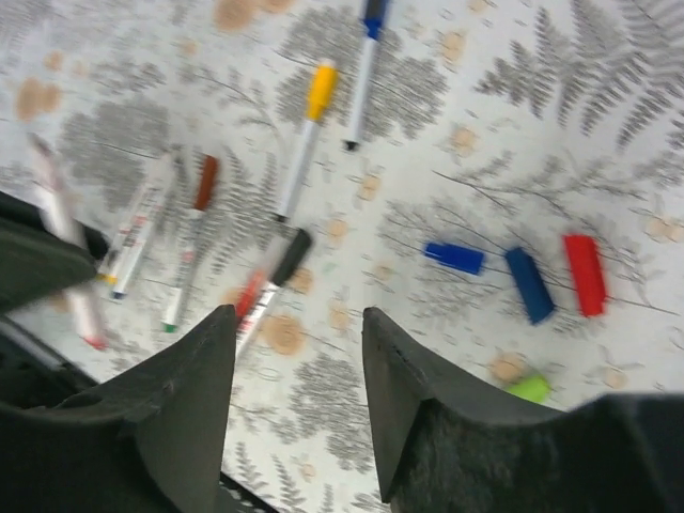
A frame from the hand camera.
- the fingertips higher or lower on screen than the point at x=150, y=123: lower
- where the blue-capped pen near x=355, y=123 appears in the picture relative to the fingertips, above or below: above
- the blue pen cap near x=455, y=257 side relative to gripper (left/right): right
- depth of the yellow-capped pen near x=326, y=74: 30.3 centimetres
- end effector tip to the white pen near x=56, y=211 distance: 9.3 centimetres
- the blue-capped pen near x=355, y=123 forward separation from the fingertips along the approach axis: 17.4 centimetres
